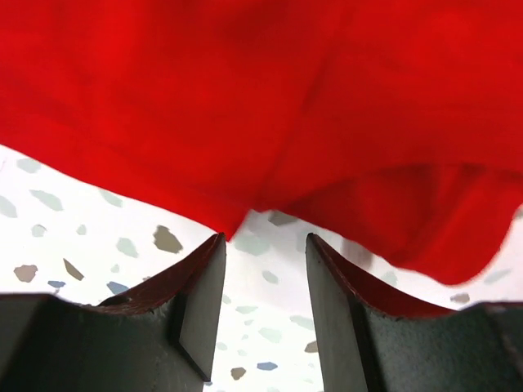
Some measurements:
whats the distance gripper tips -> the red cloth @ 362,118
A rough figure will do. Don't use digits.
Seven centimetres
